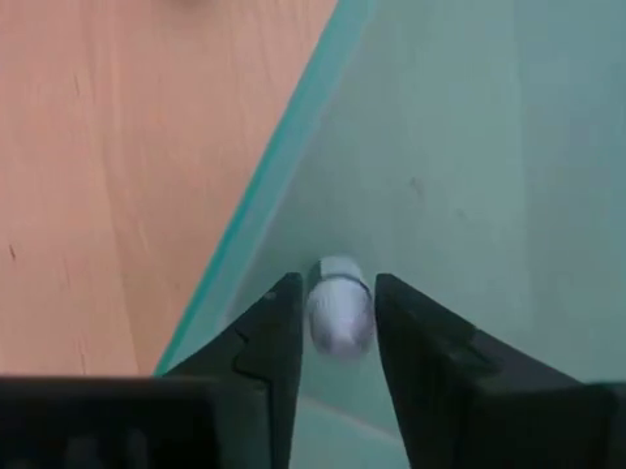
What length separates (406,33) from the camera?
146 mm

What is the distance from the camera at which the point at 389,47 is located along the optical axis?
145 mm

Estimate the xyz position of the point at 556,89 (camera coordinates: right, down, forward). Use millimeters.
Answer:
(85, -51, 152)

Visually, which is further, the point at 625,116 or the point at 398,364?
the point at 625,116

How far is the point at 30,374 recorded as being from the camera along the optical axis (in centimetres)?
14.0

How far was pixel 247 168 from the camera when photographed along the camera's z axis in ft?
0.47

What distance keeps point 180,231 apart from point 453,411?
4.06 inches

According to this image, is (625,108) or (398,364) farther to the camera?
(625,108)

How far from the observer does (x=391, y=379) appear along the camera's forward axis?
3.73 inches

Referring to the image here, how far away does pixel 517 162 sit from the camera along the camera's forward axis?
15.2 centimetres

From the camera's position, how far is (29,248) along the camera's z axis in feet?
0.45

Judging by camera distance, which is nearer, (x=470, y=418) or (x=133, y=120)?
(x=470, y=418)

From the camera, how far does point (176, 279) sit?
14.2 cm

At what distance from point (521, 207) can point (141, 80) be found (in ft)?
0.45

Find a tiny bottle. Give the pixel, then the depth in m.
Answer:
[335,319], 0.098 m

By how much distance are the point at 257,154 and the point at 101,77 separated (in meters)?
0.06

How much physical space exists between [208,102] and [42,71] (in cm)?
5.4

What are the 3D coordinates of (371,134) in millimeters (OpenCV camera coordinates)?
(20, -34, 146)
